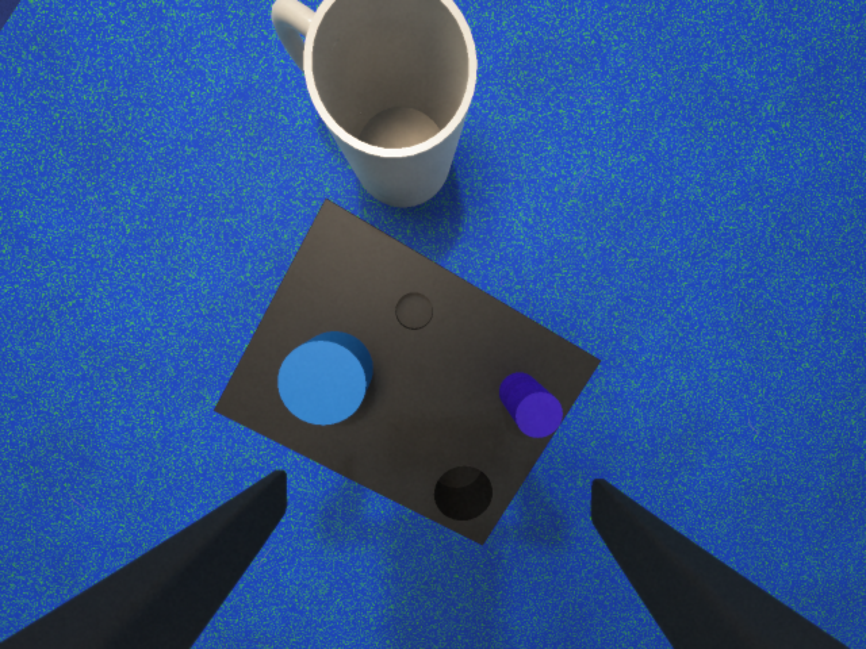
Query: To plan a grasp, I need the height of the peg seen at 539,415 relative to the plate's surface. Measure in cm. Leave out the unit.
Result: 4
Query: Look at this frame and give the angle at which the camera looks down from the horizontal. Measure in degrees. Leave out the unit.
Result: 82
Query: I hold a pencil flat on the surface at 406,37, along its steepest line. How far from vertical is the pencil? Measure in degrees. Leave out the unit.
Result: 0
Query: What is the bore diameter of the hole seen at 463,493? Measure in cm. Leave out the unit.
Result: 4
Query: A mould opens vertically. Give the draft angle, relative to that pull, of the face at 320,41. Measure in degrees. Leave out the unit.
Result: 2
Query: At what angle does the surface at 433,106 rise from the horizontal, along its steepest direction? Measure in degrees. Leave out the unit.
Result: 90
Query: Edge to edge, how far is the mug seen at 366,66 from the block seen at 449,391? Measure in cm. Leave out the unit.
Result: 2
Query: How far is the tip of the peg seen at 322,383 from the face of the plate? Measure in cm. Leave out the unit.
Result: 3
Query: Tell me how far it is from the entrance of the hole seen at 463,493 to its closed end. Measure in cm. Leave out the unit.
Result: 4
